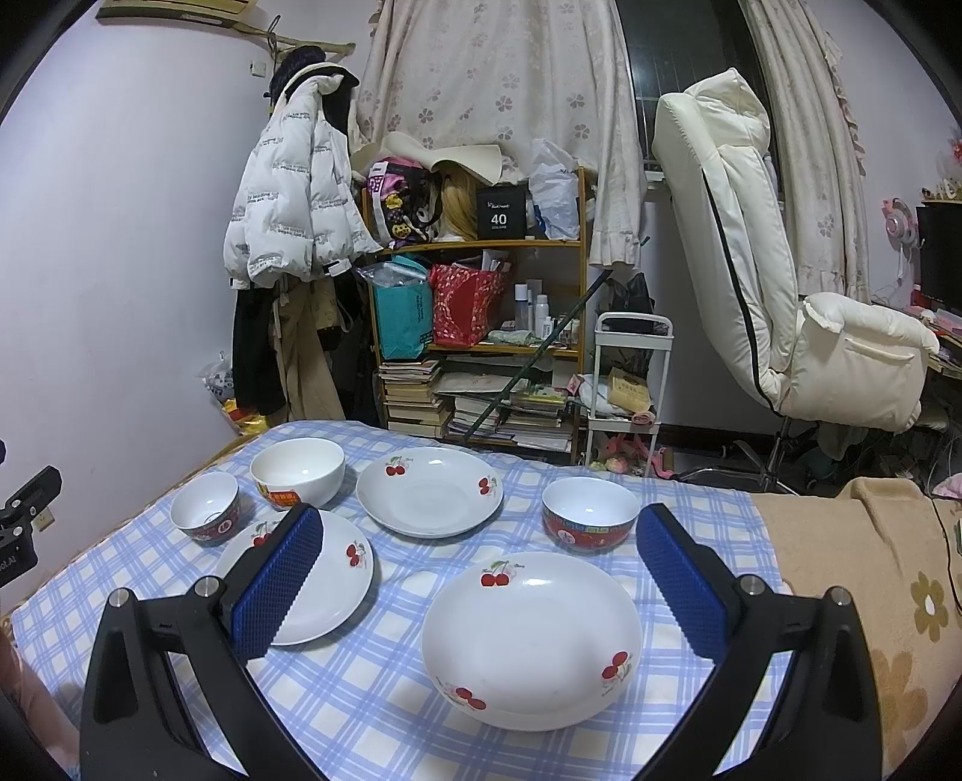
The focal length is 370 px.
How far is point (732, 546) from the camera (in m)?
0.338
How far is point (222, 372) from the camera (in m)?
1.092
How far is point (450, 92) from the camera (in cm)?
101.3
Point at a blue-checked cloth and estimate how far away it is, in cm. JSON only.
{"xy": [355, 695], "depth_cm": 22.1}
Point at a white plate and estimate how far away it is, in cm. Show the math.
Location: (419, 492)
Edges: (356, 493), (502, 493)
Size in the image = 502 - 356 = 146 px
Real size ≈ 18.5 cm
Distance = focal length * real size / size in the image = 370 * 18.5 / 146 = 46.9 cm
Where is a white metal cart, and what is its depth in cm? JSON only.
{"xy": [606, 337], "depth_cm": 83.5}
